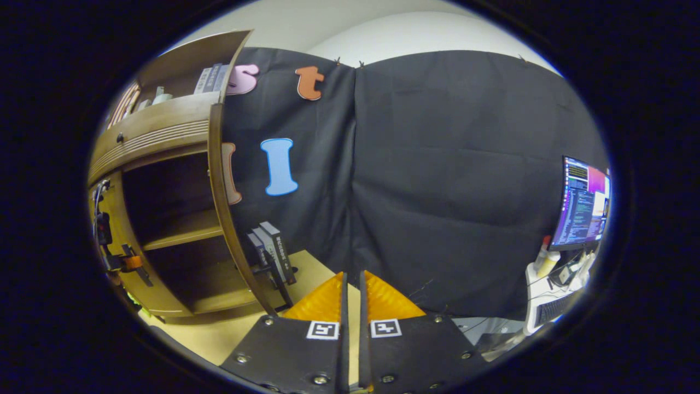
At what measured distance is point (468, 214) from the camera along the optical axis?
1.980 feet

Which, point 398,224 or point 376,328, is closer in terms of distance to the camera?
point 376,328

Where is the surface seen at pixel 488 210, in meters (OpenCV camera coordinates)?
(0.542, 0.045, 0.536)

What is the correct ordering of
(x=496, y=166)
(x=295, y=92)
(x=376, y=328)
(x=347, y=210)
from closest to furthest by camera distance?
(x=376, y=328), (x=496, y=166), (x=295, y=92), (x=347, y=210)

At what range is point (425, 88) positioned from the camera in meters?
0.62

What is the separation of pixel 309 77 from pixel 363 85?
13.35 inches

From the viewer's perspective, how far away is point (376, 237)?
3.317ft

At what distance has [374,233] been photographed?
1.02 meters

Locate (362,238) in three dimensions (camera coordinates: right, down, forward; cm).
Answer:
(7.8, 28.4, 114.8)

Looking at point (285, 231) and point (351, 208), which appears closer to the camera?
point (285, 231)

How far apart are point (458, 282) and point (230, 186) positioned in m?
1.19

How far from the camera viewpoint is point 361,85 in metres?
0.88

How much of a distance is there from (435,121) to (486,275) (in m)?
0.83

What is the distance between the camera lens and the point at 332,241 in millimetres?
1089

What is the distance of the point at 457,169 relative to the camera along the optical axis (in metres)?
0.61

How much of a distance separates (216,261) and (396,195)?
3.078 ft

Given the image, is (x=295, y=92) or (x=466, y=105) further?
(x=295, y=92)

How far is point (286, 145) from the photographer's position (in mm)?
791

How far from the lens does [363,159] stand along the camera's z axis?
3.229 feet

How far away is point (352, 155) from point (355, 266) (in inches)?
34.82

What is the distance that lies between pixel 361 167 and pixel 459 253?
0.74 meters

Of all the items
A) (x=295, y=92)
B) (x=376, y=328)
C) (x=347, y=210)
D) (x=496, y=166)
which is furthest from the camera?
(x=347, y=210)

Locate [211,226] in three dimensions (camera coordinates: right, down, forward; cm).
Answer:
(-34.7, 7.3, 32.9)
